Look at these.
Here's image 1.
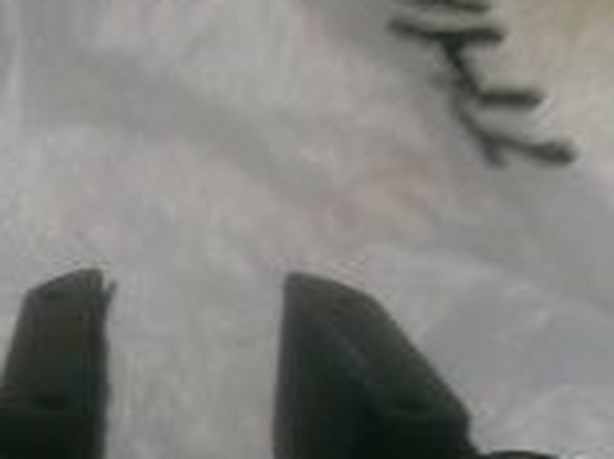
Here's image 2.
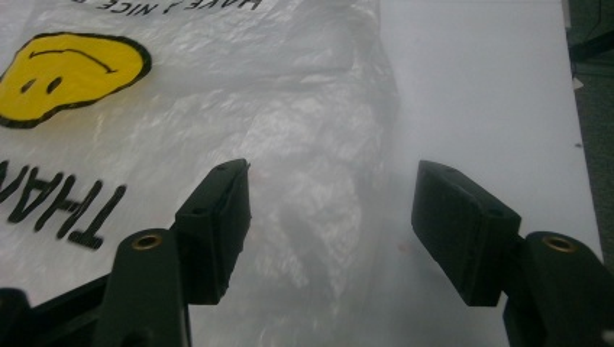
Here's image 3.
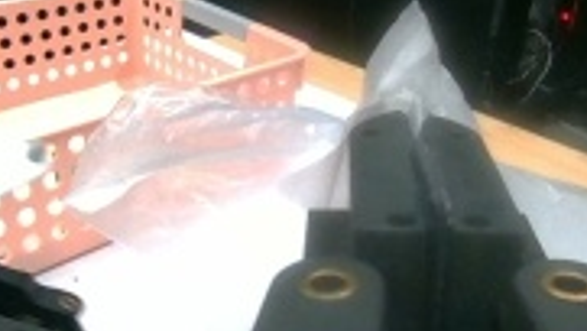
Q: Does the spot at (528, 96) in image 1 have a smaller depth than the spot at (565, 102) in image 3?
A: Yes
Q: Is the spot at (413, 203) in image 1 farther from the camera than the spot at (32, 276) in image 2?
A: Yes
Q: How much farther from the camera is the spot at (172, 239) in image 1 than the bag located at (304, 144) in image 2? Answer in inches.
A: 1.1 inches
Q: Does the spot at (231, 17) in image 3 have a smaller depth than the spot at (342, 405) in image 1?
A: No
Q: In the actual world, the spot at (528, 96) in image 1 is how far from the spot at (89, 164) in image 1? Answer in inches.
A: Roughly 3.6 inches
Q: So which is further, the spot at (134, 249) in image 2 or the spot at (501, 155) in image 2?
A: The spot at (501, 155) in image 2
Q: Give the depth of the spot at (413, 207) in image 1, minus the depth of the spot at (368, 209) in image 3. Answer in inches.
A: 3.4 inches
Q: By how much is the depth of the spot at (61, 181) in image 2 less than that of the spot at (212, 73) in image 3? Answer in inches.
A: 14.6 inches
